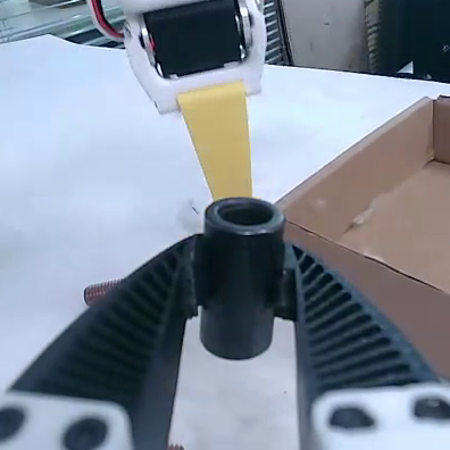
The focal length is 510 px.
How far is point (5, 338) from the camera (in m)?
0.221
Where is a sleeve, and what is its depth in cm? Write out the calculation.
Location: (242, 297)
Opposite edges: (236, 198), (251, 357)
Size in pixels = sqrt((251 - 236)^2 + (357 - 198)^2) = 160 px
Real size: about 4.0 cm
Depth = focal length * real size / size in pixels = 510 * 4.0 / 160 = 12.8 cm
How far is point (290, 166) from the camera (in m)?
0.338
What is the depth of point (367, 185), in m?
0.267
